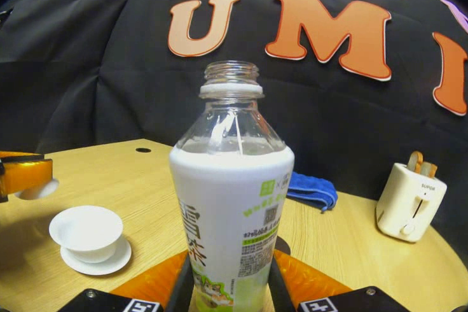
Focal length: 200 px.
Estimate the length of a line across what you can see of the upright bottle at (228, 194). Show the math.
Real size ≈ 5.1 cm
Endpoints: (180, 204), (289, 183)
Size in pixels = √((289 − 180)² + (204 − 183)²) = 111 px
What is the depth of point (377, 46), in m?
0.35
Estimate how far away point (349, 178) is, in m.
0.53
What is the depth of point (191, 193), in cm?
8.4
